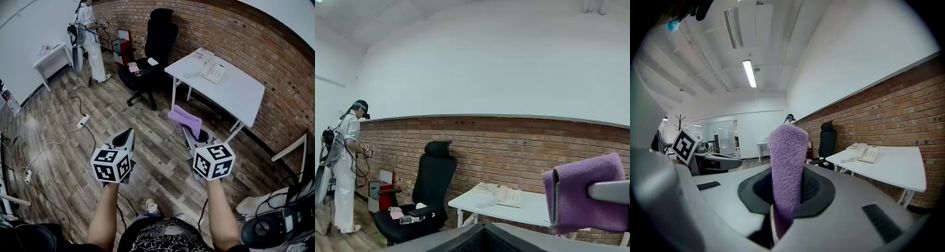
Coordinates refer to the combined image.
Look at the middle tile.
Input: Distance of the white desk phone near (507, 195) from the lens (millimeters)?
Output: It's roughly 833 mm from the lens.
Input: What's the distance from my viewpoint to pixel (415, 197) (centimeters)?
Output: The camera is 126.4 cm from pixel (415, 197).
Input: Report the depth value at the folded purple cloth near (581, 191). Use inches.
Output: I'd estimate 5.8 in.
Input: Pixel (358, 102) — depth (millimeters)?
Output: The depth is 1462 mm.
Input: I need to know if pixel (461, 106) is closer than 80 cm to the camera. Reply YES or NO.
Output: NO
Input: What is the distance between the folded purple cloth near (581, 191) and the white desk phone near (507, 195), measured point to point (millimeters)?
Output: Straight line: 785 mm.
